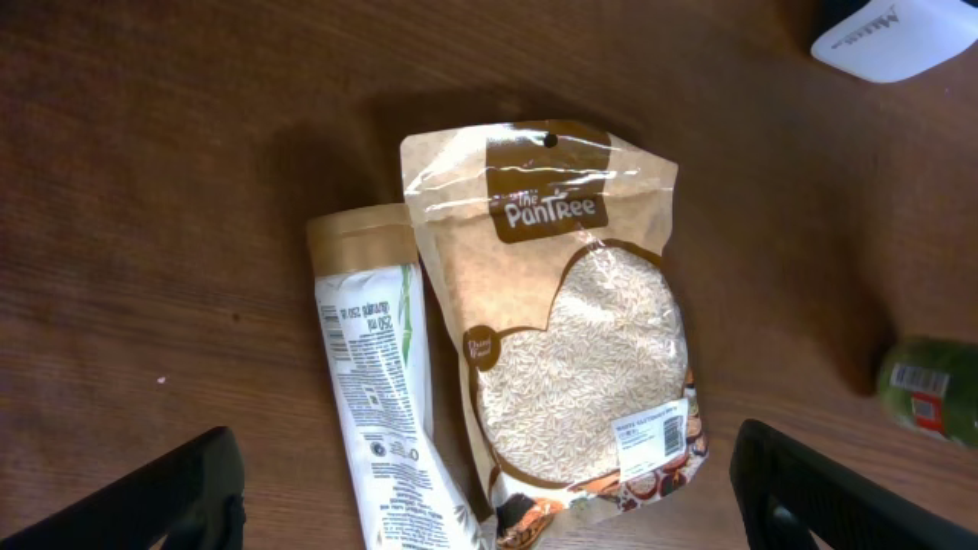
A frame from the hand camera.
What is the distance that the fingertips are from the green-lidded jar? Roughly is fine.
363 millimeters
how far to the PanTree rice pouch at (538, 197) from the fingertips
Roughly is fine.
196 millimeters
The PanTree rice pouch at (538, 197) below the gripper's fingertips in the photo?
no
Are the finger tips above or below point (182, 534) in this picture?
above
